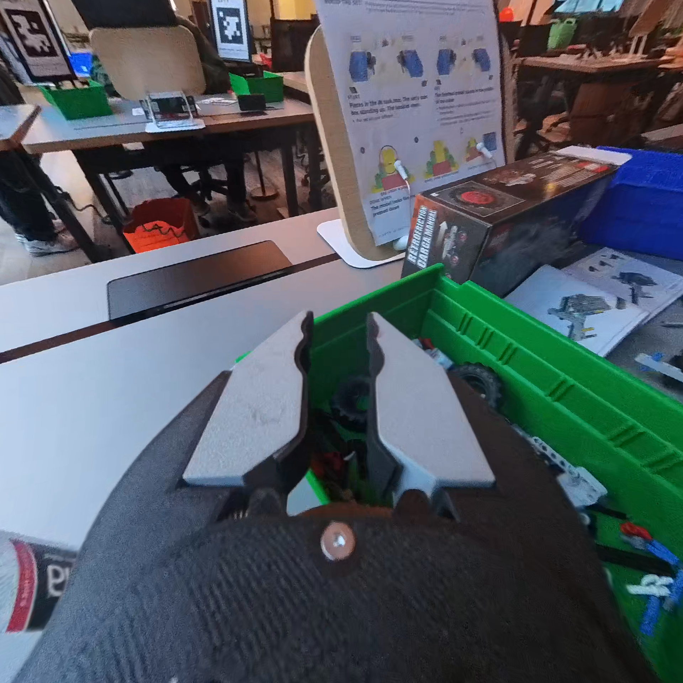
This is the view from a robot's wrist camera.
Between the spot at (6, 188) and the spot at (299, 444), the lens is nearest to the spot at (299, 444).
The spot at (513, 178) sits 333 millimetres from the camera.
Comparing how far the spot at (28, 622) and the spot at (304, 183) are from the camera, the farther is the spot at (304, 183).
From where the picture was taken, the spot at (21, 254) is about 1837 millimetres away.
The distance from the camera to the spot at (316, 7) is 269 millimetres.
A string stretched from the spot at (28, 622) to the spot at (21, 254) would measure 2691 millimetres.
